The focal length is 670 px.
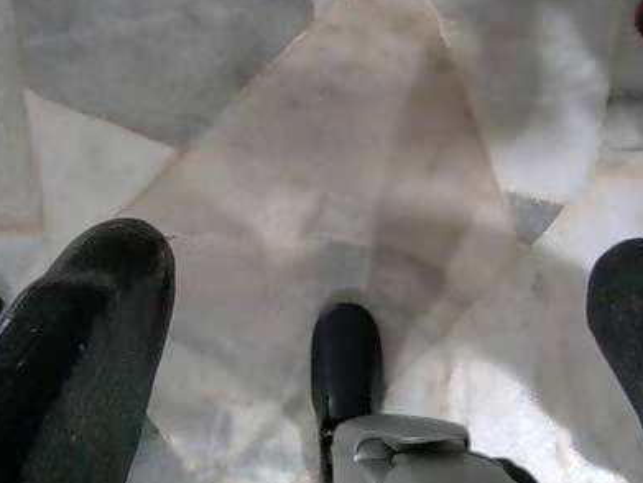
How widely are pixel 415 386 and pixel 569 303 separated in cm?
17.3

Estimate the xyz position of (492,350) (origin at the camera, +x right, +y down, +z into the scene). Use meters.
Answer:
(0.167, 0.107, 0.661)

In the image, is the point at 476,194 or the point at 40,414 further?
the point at 476,194

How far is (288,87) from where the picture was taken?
66.0 cm

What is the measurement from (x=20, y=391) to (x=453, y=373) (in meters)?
0.631

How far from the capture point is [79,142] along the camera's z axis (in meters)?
0.668

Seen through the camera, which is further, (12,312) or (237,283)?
(237,283)

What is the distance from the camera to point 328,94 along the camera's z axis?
66.0 centimetres

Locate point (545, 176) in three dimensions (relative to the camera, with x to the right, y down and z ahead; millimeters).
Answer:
(221, -65, 658)

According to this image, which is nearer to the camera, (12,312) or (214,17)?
(12,312)

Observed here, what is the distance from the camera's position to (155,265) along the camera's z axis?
0.088m

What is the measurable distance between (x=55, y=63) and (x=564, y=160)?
1.696 ft

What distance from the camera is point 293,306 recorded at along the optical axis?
666 mm

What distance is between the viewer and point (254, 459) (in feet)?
2.182

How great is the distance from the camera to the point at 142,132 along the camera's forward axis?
0.666m

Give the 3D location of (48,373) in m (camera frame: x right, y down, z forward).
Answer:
(-0.026, 0.013, 0.065)

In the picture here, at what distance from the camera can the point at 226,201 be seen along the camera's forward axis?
2.183 feet

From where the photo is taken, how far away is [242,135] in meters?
0.663

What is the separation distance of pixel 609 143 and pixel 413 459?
1.529ft

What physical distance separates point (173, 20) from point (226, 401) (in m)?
0.381
